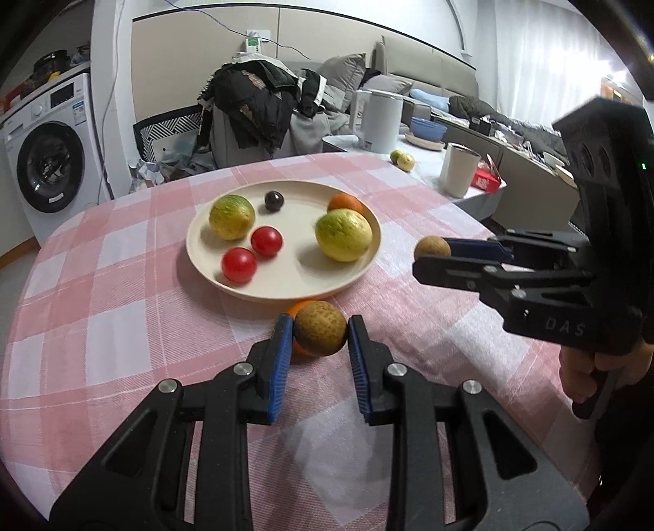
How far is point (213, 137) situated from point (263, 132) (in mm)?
516

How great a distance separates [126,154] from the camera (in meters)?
1.01

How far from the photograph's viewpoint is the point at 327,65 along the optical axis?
4.400ft

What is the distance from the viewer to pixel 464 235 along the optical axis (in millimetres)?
313

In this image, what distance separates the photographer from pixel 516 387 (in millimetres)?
149

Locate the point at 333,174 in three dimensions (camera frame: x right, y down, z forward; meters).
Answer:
(0.022, -0.142, 0.417)

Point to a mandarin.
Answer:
(294,310)

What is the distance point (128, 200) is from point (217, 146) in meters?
1.02

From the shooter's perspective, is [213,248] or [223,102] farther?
[223,102]

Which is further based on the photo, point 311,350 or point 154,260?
point 154,260

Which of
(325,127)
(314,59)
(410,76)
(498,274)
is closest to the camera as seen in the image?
(498,274)

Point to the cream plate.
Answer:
(261, 293)

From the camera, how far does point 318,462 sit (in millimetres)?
119

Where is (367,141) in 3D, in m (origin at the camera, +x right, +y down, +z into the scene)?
(0.165, -0.400, 0.804)

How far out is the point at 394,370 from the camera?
0.265ft

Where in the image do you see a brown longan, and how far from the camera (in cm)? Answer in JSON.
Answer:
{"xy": [320, 333], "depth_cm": 12.1}

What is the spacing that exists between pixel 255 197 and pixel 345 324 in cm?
24.7

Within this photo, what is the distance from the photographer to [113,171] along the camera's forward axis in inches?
38.01

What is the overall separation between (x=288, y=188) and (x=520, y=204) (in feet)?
3.69

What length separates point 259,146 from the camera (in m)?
1.05
